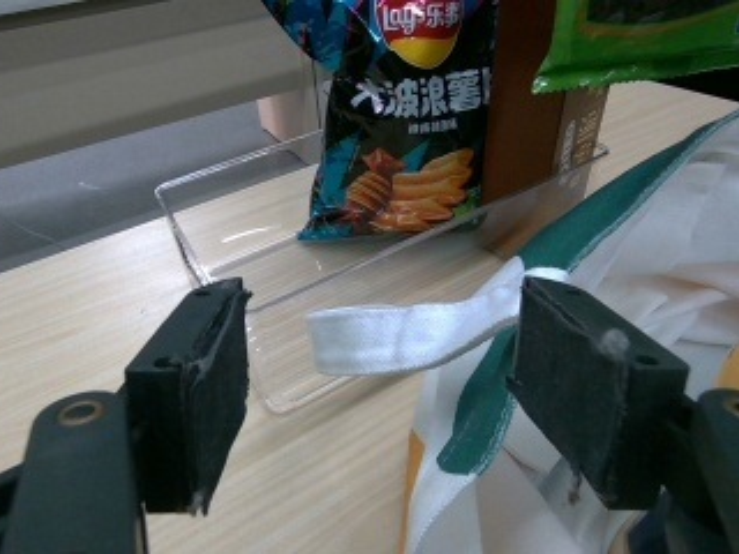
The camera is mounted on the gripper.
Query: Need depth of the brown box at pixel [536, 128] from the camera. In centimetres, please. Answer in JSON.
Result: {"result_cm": 29.2}
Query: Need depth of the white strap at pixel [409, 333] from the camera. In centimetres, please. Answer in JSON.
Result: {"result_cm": 17.2}
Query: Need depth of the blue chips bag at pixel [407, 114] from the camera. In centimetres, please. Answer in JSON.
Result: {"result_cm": 29.9}
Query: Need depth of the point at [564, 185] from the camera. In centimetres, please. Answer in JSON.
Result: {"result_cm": 31.5}
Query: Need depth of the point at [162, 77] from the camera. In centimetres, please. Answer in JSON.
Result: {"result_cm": 137.0}
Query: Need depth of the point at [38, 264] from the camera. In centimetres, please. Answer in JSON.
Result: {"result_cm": 39.4}
